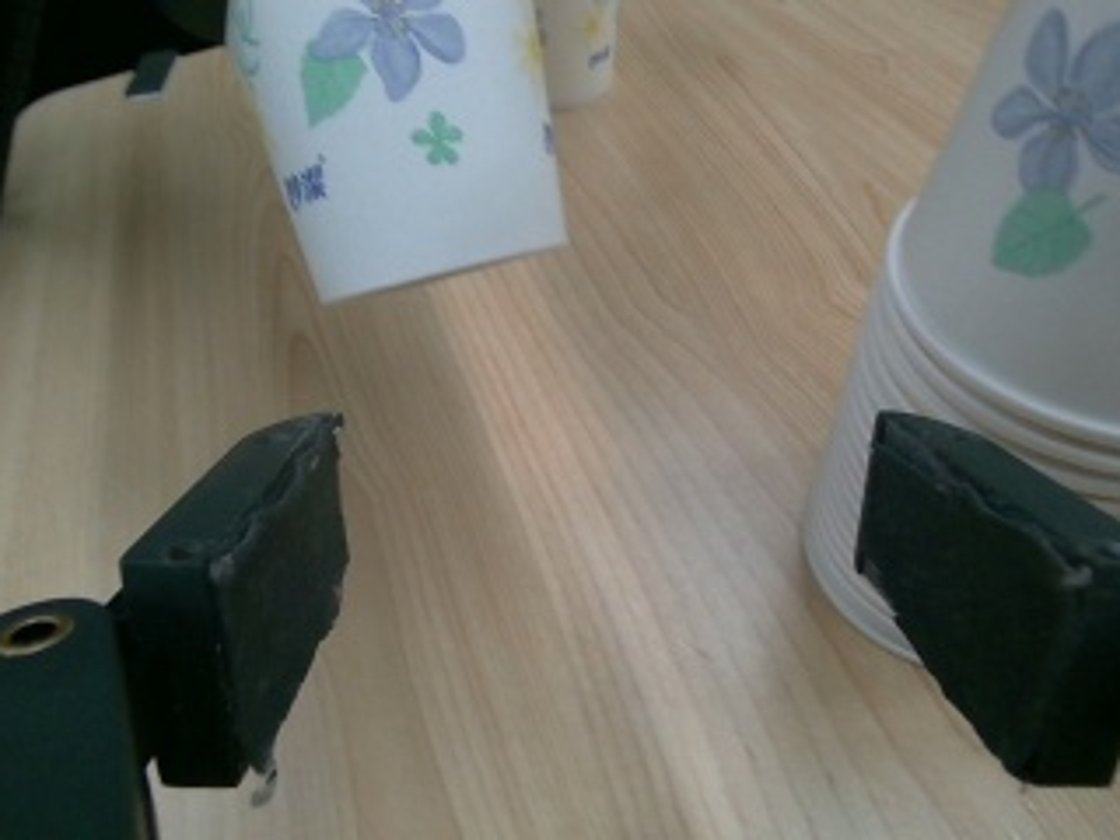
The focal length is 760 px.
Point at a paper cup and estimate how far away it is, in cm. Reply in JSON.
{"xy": [397, 82], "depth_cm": 13.0}
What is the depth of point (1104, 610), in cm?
6.5
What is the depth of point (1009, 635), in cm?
7.2
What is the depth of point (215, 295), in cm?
30.0
